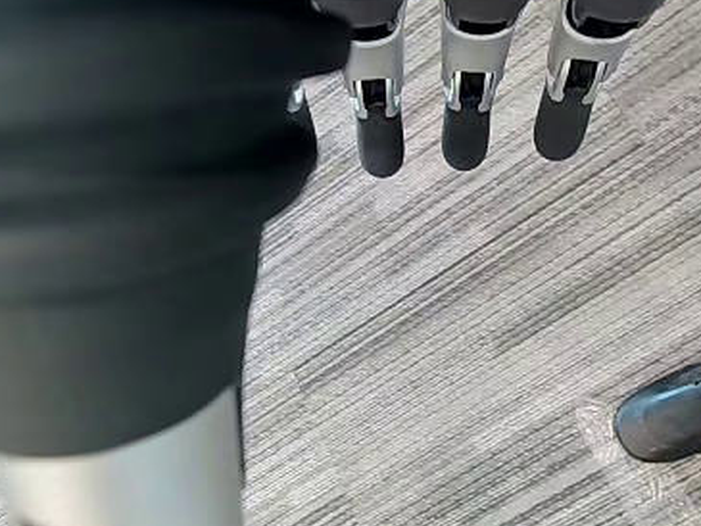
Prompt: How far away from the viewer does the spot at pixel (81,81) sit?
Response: Roughly 1.8 in.

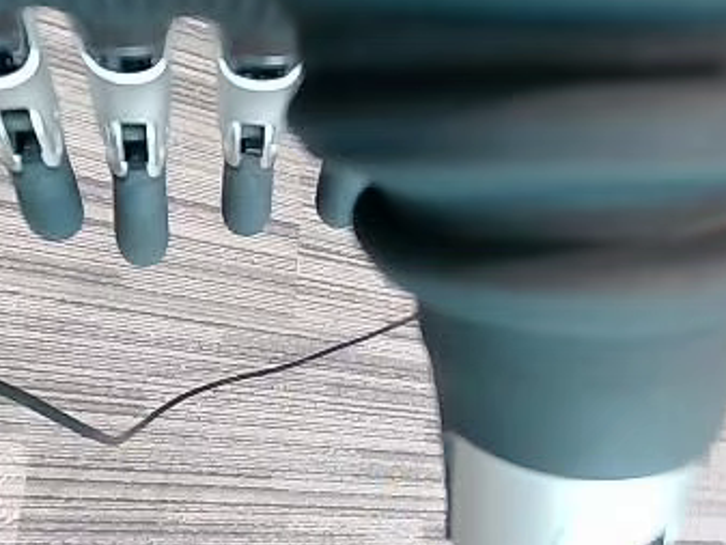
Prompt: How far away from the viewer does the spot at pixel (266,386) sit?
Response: Roughly 25.8 in.

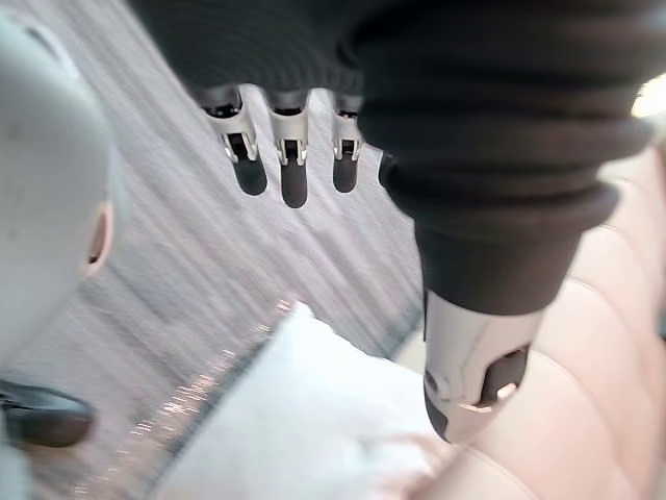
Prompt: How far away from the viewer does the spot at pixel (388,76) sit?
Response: Roughly 2.1 in.

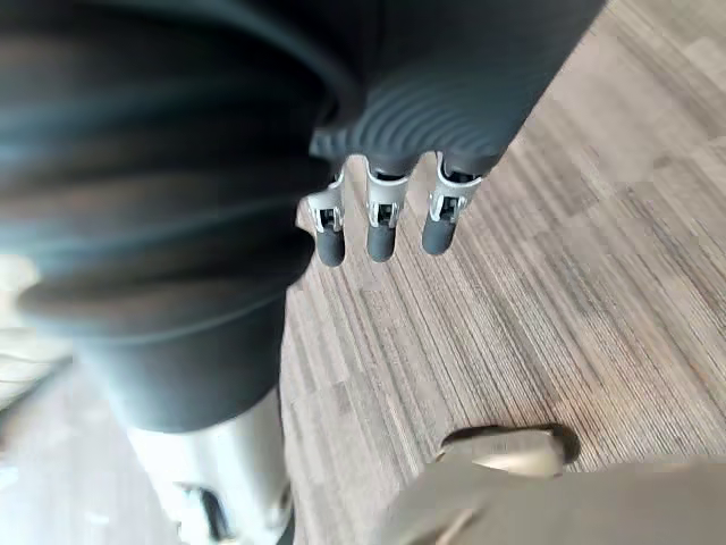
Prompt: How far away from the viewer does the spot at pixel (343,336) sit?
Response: Roughly 25.0 in.

